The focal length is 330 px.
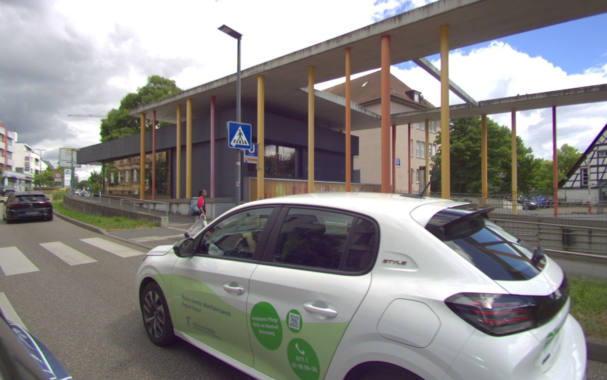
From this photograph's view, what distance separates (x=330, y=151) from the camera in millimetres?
22255

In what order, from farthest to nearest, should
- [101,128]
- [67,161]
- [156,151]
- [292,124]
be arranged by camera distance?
[101,128] > [67,161] > [156,151] > [292,124]

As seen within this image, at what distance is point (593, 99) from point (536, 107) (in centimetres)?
236

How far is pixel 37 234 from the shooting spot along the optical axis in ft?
38.8

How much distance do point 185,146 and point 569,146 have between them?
2822 inches

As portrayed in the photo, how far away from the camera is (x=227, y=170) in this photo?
1698cm

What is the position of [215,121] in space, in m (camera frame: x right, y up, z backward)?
(-4.71, 3.61, -17.50)

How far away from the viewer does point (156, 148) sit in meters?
21.4

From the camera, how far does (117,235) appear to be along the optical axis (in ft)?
35.7

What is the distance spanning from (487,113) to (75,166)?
35.3 m

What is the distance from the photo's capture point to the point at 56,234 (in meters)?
11.8

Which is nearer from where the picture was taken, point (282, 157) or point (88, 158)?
point (282, 157)

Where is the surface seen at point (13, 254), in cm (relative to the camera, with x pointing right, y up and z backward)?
(-724, -155, -806)

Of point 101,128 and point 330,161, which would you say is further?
point 101,128

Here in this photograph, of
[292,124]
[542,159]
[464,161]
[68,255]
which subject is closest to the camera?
[68,255]

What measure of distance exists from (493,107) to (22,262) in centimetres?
2103

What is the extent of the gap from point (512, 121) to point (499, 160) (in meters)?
12.0

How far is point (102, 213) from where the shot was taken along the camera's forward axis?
16862 millimetres

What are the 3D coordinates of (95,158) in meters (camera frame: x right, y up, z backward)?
(-18.17, 2.69, -28.23)

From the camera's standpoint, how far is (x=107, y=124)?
149 ft

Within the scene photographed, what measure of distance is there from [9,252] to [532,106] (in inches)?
904

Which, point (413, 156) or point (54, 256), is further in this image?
point (413, 156)

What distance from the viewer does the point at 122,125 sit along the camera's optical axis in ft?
150
